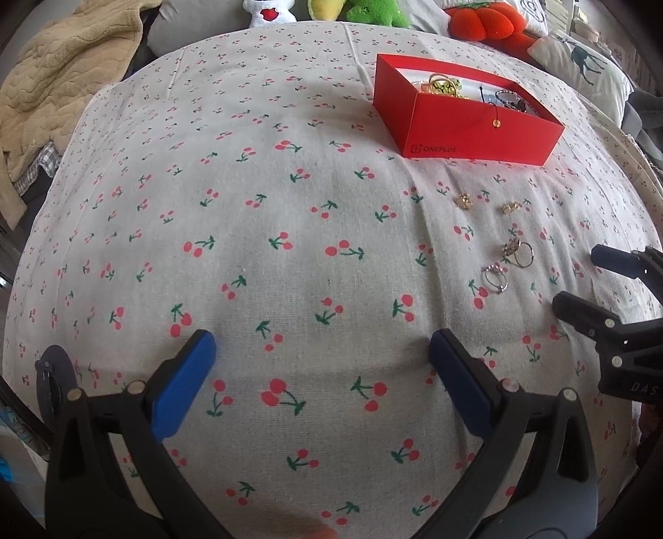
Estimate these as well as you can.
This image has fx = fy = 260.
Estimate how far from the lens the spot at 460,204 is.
14.7 cm
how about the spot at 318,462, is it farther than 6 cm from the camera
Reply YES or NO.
YES
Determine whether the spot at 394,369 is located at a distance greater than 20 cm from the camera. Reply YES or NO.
NO
